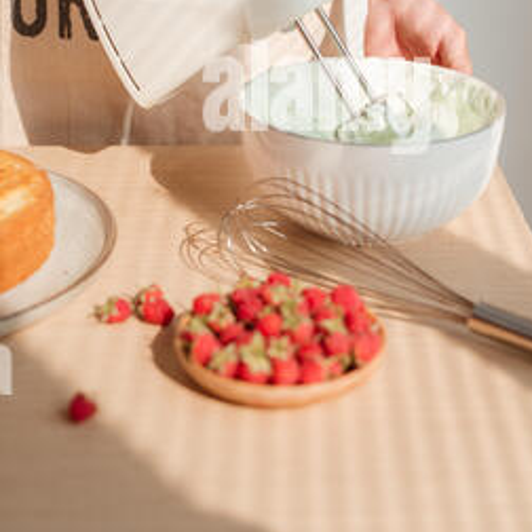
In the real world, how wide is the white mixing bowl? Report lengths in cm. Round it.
roughly 19 cm
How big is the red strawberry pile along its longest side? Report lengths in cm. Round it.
roughly 13 cm
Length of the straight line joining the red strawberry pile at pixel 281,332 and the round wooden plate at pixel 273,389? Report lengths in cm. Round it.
roughly 4 cm
